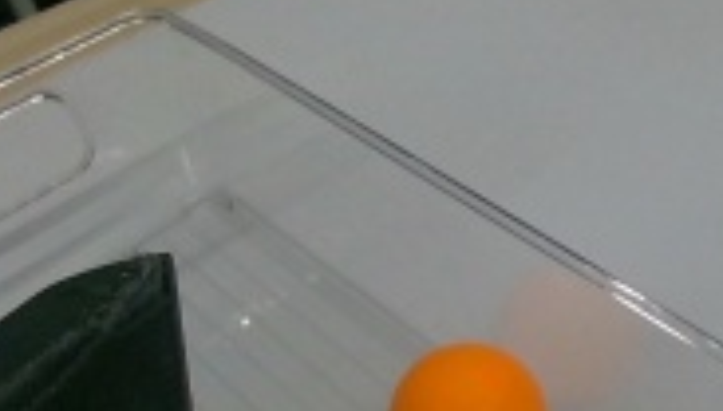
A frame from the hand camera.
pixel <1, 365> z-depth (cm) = 7.1
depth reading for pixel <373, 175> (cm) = 33.4
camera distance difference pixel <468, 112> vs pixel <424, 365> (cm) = 13.6
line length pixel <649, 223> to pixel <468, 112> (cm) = 9.4
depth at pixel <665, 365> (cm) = 24.9
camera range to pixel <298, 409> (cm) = 26.3
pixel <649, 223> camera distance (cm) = 29.3
